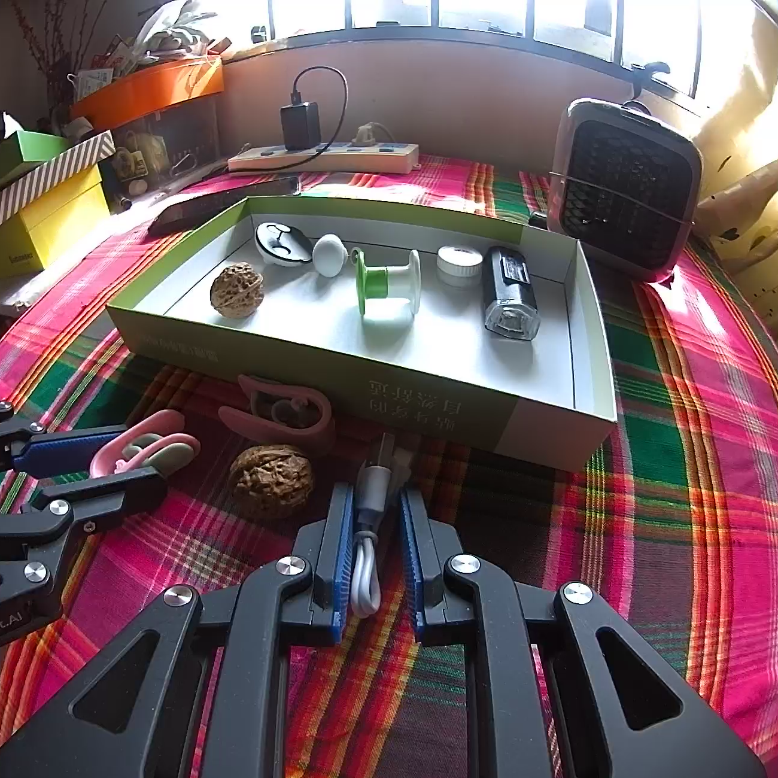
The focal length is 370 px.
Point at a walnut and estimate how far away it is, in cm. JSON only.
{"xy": [270, 479], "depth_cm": 11.1}
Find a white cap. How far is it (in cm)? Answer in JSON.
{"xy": [459, 263], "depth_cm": 19.2}
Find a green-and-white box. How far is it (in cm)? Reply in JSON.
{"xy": [429, 374], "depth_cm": 11.6}
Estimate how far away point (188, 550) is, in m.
0.116
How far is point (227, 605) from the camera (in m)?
0.068
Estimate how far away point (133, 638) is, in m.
0.049
